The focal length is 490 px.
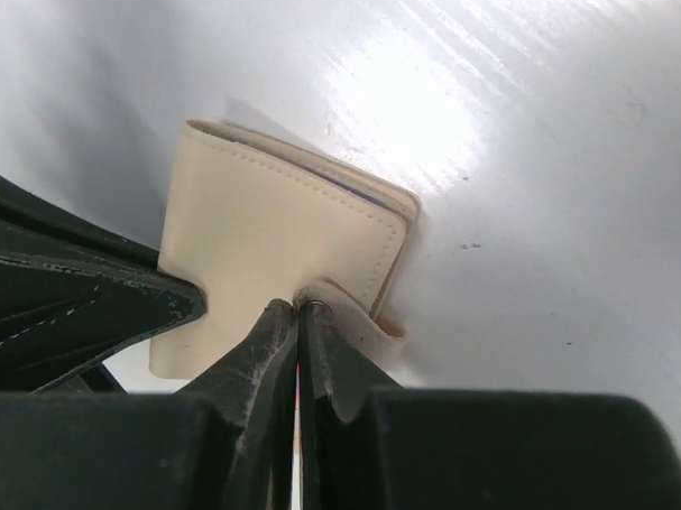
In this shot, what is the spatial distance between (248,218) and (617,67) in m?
0.106

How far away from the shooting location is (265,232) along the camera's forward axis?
15.4 centimetres

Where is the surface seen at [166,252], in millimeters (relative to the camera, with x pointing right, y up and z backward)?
(-61, 1, -165)

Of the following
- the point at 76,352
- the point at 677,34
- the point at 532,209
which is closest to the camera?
the point at 677,34

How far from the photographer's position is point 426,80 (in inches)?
5.11

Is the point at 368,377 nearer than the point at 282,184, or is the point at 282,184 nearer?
the point at 368,377

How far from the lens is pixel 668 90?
0.108 meters

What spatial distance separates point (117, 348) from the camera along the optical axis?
0.525 feet

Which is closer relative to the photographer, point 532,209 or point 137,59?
point 532,209

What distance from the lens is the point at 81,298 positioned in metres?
0.147

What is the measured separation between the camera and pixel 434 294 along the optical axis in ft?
0.494

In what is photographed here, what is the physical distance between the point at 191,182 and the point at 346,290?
0.061m

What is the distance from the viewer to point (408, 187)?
0.467 feet

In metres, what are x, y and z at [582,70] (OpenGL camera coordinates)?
(0.055, 0.042, -0.114)

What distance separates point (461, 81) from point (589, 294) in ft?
0.212

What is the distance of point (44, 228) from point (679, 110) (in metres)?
0.168

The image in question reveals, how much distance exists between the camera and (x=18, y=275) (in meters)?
0.134

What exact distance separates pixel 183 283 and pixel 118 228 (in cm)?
6.5

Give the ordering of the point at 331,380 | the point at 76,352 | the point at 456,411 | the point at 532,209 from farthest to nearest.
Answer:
1. the point at 76,352
2. the point at 532,209
3. the point at 331,380
4. the point at 456,411

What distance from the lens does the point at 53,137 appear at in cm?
21.0

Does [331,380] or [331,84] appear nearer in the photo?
[331,380]

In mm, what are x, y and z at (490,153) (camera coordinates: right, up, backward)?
(39, 27, -129)

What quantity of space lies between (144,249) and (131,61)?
0.071m
